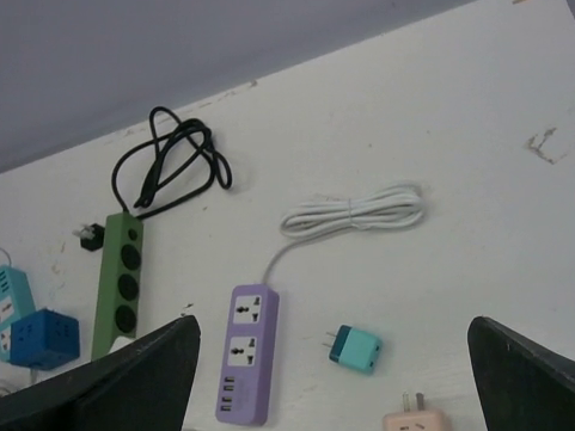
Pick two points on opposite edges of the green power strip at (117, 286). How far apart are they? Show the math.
True span ≈ 5.0 cm
Endpoints: (98, 285), (138, 289)
Span in pixels = √((138 - 98)² + (289 - 285)²) = 40 px
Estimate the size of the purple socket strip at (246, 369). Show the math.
True span ≈ 15.8 cm
Endpoints: (241, 424), (255, 284)
Span in pixels = √((255 - 241)² + (424 - 284)²) = 141 px
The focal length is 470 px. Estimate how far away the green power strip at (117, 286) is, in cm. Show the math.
Distance = focal length · true span / span in pixels = 470 · 5.0 / 40 = 58.8 cm
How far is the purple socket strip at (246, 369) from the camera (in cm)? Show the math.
Distance = focal length · true span / span in pixels = 470 · 15.8 / 141 = 52.7 cm
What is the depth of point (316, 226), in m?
0.578
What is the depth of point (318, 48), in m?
0.709
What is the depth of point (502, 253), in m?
0.509
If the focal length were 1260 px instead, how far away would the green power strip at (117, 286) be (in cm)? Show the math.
Distance = focal length · true span / span in pixels = 1260 · 5.0 / 40 = 157.5 cm
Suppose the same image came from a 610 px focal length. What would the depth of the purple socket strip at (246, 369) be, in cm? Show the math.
Distance = focal length · true span / span in pixels = 610 · 15.8 / 141 = 68.4 cm
